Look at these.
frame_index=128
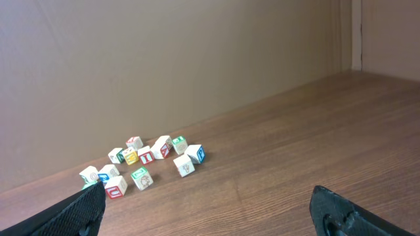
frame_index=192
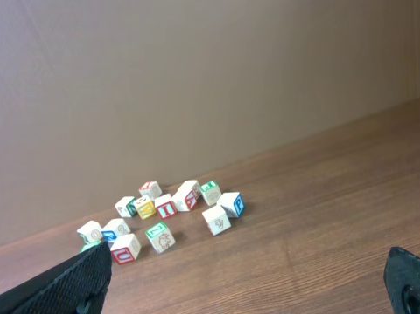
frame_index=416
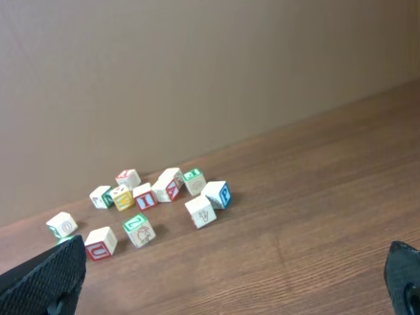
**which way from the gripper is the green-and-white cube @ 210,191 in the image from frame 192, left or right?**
left

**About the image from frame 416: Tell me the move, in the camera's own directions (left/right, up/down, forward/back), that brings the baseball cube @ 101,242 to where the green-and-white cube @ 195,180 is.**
right by 11.8 centimetres, up by 7.5 centimetres and forward by 8.1 centimetres

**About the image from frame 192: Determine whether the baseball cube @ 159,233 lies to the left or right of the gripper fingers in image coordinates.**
left

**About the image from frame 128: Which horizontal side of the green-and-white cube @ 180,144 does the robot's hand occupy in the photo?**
right

